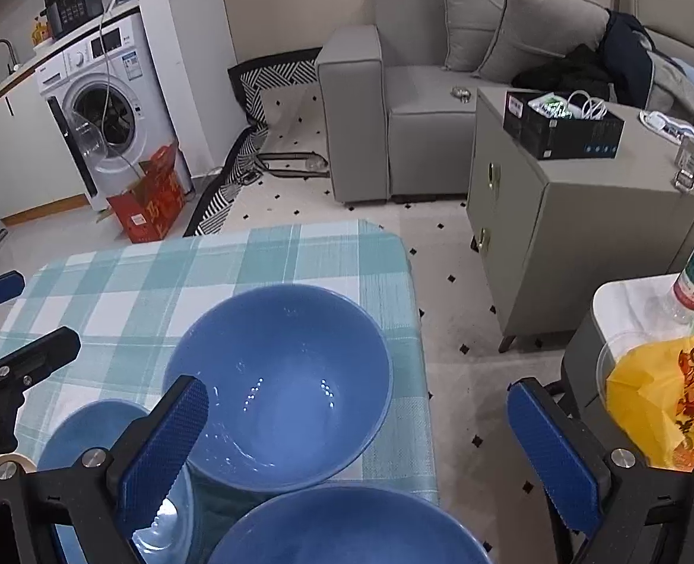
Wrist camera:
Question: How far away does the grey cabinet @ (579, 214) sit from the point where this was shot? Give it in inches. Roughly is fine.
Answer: 18 in

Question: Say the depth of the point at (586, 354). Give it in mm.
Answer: 461 mm

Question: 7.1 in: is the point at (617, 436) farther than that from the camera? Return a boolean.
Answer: true

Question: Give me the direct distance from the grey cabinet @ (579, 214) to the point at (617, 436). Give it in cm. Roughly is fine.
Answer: 33 cm

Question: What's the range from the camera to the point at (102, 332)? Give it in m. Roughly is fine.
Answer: 0.40 m

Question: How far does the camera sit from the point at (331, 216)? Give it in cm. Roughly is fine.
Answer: 124 cm

